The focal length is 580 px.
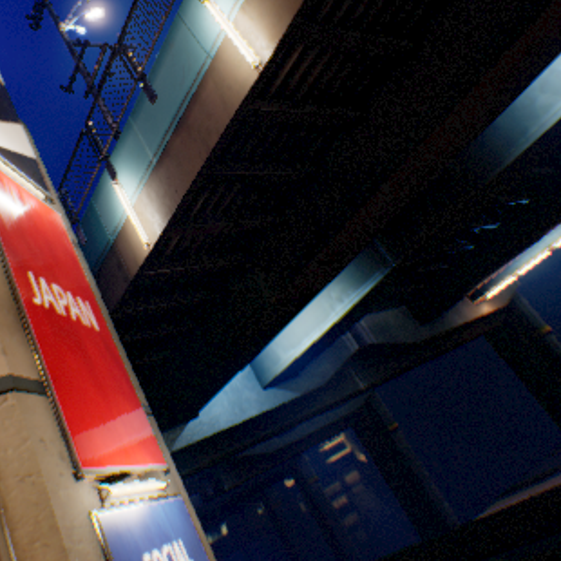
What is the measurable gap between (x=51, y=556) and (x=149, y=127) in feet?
28.9

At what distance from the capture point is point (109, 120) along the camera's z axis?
14.0 m

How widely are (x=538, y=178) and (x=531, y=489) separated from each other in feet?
40.0

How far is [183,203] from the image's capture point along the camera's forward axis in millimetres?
11606

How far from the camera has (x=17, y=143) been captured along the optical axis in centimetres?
901

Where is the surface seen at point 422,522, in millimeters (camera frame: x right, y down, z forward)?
(9646, 16790, 48138)

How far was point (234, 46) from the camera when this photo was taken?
31.2 ft

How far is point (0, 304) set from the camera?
5771 millimetres

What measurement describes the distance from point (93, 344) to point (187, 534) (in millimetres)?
2520

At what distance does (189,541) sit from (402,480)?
143 feet

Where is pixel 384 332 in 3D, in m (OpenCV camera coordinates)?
(4.85, 2.22, 30.78)

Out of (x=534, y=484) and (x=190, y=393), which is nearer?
(x=190, y=393)

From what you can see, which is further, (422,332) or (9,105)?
(422,332)

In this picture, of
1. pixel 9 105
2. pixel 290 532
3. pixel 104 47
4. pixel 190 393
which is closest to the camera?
pixel 9 105

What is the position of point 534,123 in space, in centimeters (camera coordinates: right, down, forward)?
(626, -407, 1524)

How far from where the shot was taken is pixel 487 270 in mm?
29308

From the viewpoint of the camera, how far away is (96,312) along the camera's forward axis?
8513mm

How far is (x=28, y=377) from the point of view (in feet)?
18.4

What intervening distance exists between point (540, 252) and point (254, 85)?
2761cm

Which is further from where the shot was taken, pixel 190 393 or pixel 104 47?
pixel 190 393

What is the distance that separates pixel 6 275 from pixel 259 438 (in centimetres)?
2035

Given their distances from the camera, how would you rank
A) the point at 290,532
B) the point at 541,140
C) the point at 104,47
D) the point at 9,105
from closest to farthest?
the point at 9,105 → the point at 104,47 → the point at 541,140 → the point at 290,532

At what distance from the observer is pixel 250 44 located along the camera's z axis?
9231 mm
